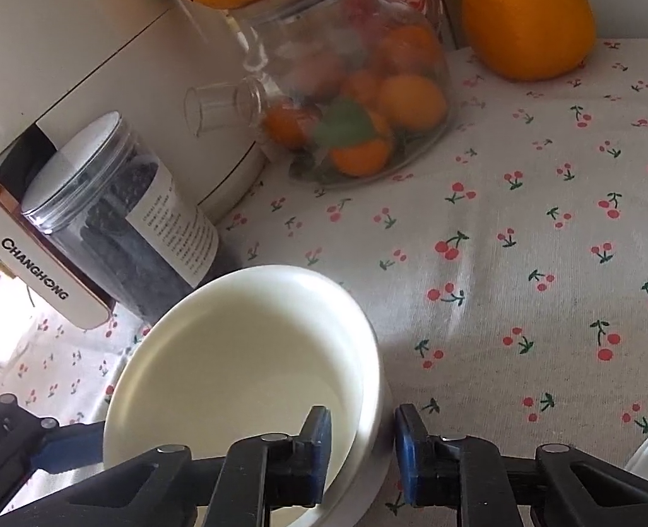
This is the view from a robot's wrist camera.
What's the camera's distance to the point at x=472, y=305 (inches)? 8.0 in, roughly.
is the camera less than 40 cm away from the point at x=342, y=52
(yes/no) yes
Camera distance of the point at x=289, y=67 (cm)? The point at x=289, y=67 sits about 25.5 cm away.
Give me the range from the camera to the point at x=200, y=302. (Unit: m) 0.177 m, roughly.
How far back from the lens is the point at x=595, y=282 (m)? Depth: 0.184 m.
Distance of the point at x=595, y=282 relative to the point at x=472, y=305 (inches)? 2.3 in or so.
